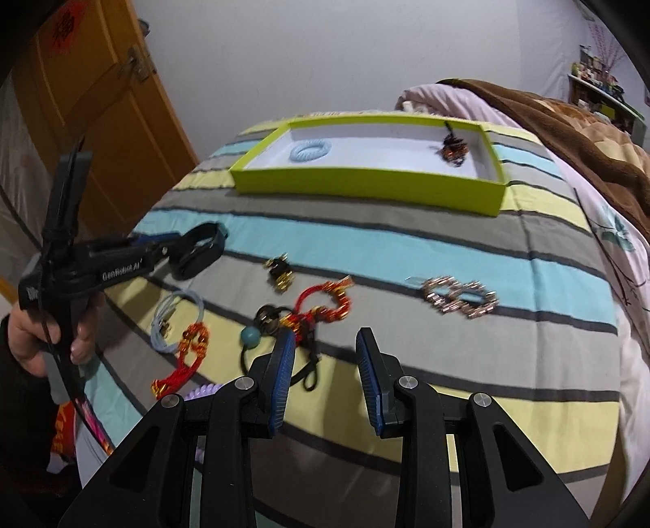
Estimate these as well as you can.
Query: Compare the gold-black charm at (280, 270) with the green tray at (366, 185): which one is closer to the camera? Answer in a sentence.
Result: In the comparison between the gold-black charm at (280, 270) and the green tray at (366, 185), the closer to the camera is the gold-black charm.
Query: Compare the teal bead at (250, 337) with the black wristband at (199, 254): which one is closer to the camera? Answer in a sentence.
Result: In the comparison between the teal bead at (250, 337) and the black wristband at (199, 254), the closer to the camera is the teal bead.
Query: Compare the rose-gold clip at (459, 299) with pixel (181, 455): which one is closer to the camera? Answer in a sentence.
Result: In the comparison between the rose-gold clip at (459, 299) and pixel (181, 455), the closer to the camera is pixel (181, 455).
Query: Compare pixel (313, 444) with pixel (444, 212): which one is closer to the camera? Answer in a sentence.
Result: In the comparison between pixel (313, 444) and pixel (444, 212), the closer to the camera is pixel (313, 444).
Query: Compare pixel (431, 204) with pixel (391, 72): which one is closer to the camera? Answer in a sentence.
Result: In the comparison between pixel (431, 204) and pixel (391, 72), the closer to the camera is pixel (431, 204).
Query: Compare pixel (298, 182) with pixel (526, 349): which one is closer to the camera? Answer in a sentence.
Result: In the comparison between pixel (298, 182) and pixel (526, 349), the closer to the camera is pixel (526, 349).
